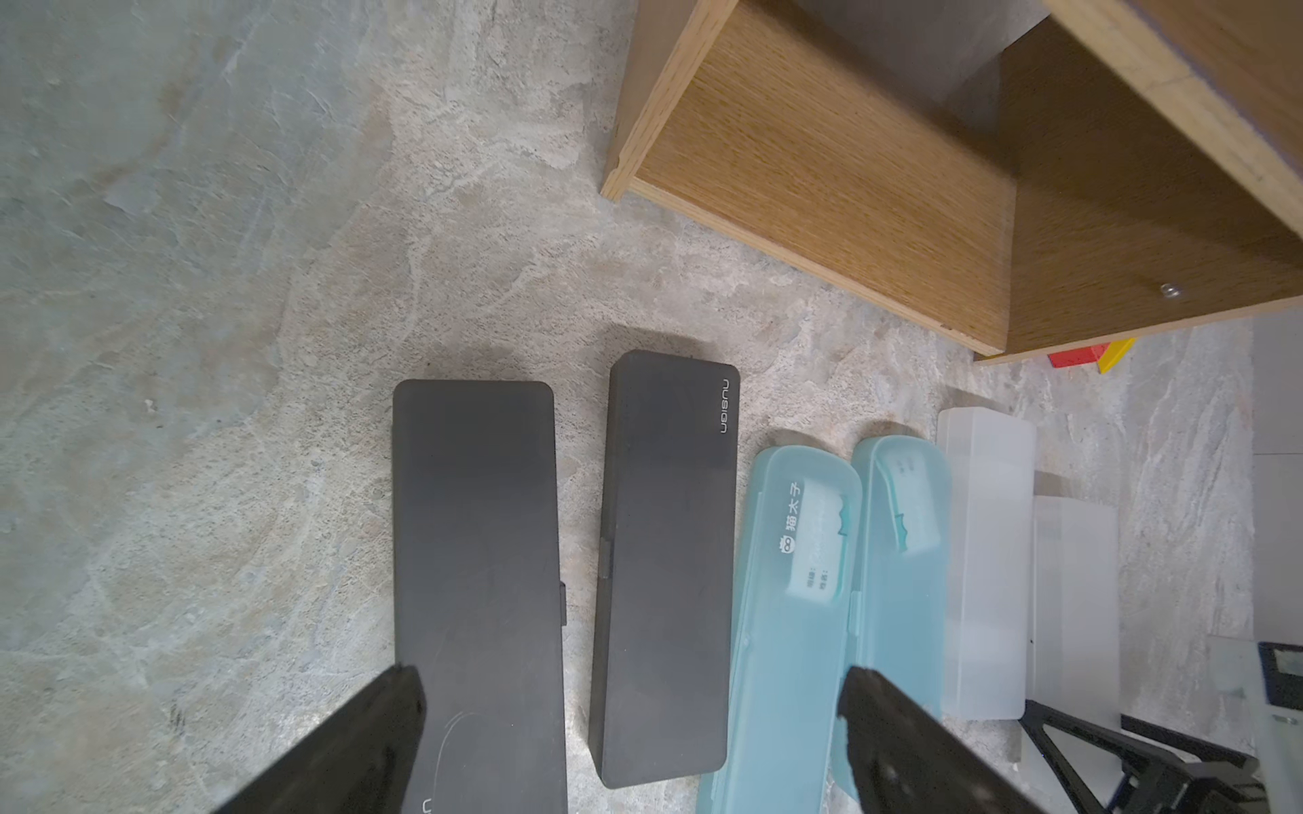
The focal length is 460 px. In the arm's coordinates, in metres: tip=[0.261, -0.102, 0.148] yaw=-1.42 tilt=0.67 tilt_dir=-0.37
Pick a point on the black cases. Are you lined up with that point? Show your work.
Black cases: at (480, 564)
Spot straight below the gripper: (538, 571)
Gap right in the image ≈ -0.025 m
Gap up in the image ≈ 0.004 m
Image right, in the arm's axes = (cos(yaw), sin(yaw)) = (cos(-1.42), sin(-1.42)) = (0.150, -0.989)
Image up, in the arm's axes = (-sin(yaw), cos(yaw)) = (0.989, 0.150)
Move = gap right · image right + gap up · image up = -0.025 · (0.150, -0.989) + 0.004 · (0.989, 0.150) = (0.000, 0.025) m
Target = tip + move = (0.261, -0.102) + (0.000, 0.025) = (0.261, -0.077) m
Distance to move = √(0.000² + 0.025²) = 0.025 m
Lined up (within 0.02 m)? 0.025 ≥ 0.02, so no
